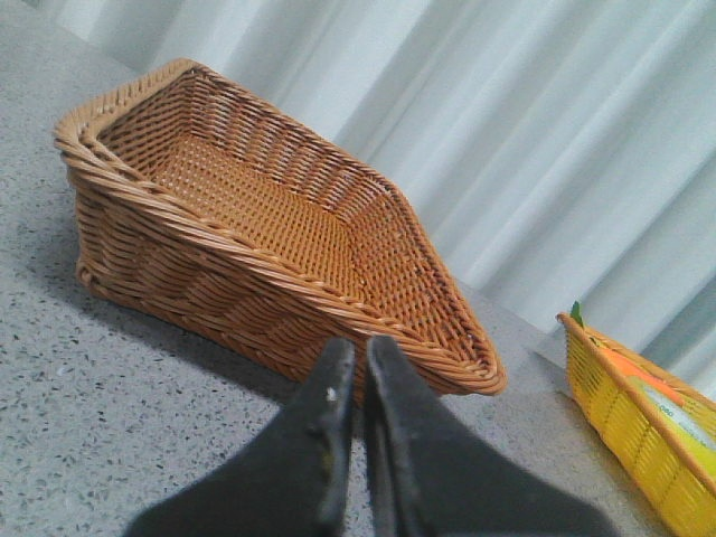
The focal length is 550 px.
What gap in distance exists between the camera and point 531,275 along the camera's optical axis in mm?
759

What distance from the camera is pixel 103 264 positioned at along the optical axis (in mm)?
238

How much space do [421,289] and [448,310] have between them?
0.131 feet

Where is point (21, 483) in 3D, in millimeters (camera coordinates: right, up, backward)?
(-98, -69, -161)

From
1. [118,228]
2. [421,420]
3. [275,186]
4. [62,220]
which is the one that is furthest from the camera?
[275,186]

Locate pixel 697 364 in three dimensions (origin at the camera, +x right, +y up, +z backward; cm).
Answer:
(50.4, -17.5, -82.8)

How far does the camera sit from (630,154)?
0.712 meters

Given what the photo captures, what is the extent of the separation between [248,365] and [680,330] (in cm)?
74.8

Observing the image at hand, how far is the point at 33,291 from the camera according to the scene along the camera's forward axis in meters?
0.228

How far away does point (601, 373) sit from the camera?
1.652 ft

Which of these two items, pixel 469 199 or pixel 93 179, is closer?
pixel 93 179

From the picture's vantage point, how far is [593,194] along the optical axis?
0.729 meters

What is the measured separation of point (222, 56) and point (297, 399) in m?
0.605

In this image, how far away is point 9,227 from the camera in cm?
25.1

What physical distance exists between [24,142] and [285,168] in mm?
234

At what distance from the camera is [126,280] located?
9.47 inches

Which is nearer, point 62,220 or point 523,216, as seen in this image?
point 62,220
